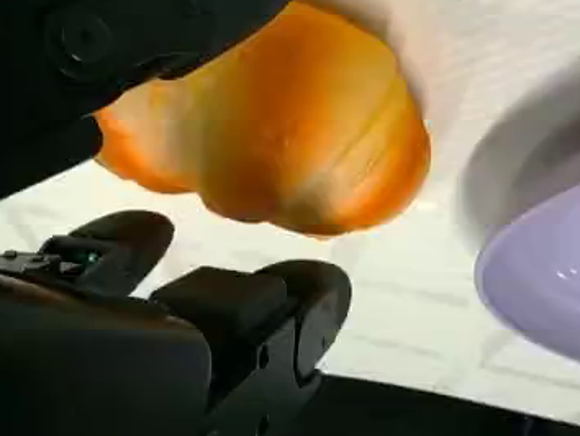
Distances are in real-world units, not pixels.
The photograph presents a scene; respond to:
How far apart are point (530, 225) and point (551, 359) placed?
0.580 ft

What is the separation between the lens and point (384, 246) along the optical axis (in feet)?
0.969

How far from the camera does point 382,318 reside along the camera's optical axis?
0.374 meters

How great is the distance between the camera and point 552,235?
240 mm

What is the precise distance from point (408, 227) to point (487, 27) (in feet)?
0.381

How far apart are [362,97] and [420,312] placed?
217 mm

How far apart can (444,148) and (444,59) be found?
0.142ft

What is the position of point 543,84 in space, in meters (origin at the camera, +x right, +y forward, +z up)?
(0.071, 0.187, 0.038)

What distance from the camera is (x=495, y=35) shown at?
174 millimetres

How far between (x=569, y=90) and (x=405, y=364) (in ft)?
0.940

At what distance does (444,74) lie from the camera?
191 millimetres

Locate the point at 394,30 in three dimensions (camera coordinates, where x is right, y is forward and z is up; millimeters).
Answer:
(29, 179, 52)

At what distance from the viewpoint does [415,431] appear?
2.545ft

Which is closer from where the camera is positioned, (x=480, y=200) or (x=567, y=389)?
(x=480, y=200)

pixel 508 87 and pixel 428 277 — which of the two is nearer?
pixel 508 87

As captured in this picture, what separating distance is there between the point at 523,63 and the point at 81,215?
0.224 metres

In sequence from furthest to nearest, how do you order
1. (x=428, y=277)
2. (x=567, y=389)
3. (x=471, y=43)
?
(x=567, y=389) → (x=428, y=277) → (x=471, y=43)

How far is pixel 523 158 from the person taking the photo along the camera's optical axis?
8.59 inches

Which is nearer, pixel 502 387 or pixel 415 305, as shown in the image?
pixel 415 305

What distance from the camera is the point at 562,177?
0.175m

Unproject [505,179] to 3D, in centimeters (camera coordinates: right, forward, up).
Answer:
(7.4, 23.1, 1.4)

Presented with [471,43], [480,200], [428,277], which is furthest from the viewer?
[428,277]

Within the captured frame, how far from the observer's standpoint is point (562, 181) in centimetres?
17.5
